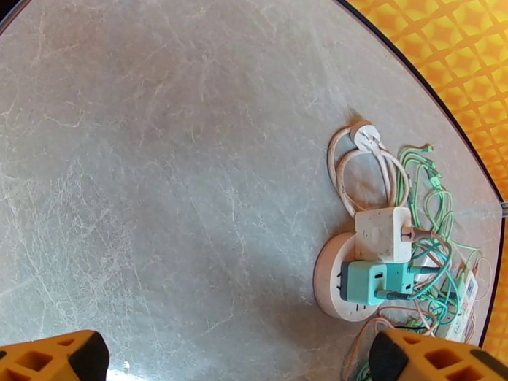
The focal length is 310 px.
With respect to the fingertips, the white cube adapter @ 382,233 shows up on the right side of the frame.
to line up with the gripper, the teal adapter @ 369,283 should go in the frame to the left.
